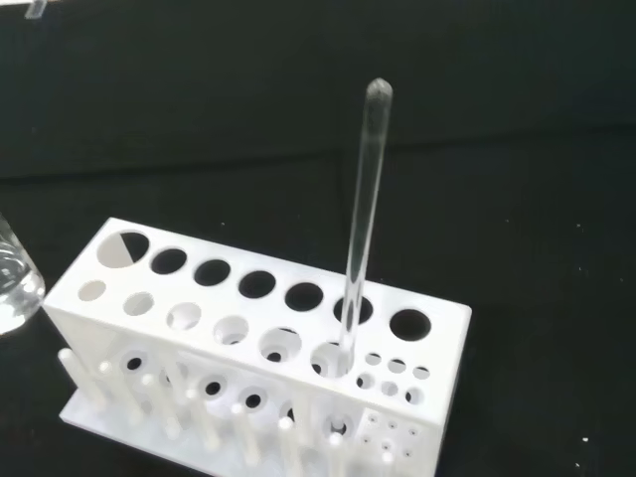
**Which is at a greater distance from the camera, point (214, 445) or point (563, 324)?**
point (563, 324)

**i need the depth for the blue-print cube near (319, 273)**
I don't see a blue-print cube.

**What's the as-the-crow-flies distance from point (502, 184) to the rod near (363, 220)?**
312mm

**Depth comparison between point (452, 268) and point (55, 76): which is farther?**
point (55, 76)

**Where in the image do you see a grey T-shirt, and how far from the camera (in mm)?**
I can't see the grey T-shirt here.

